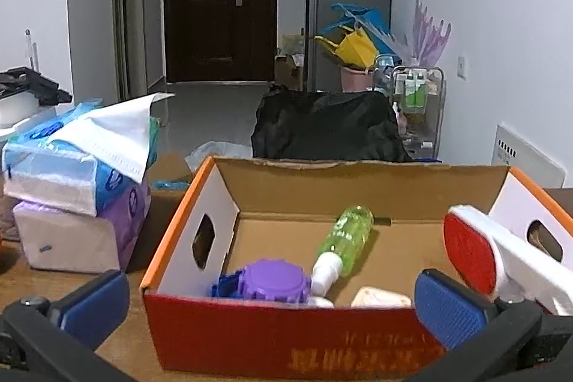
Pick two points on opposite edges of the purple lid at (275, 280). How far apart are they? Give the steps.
Real size: about 5.2 cm
Opposite edges: (240, 277), (310, 284)
Apparent size = sqrt((310 - 240)^2 + (284 - 277)^2) = 70 px
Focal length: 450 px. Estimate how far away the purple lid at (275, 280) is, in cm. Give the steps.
Depth = focal length * real size / apparent size = 450 * 5.2 / 70 = 33.4 cm
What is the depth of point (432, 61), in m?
2.075
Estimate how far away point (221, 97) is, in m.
4.117
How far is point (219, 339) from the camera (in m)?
0.259
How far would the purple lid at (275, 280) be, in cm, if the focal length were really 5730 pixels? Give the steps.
Depth = focal length * real size / apparent size = 5730 * 5.2 / 70 = 425.7 cm
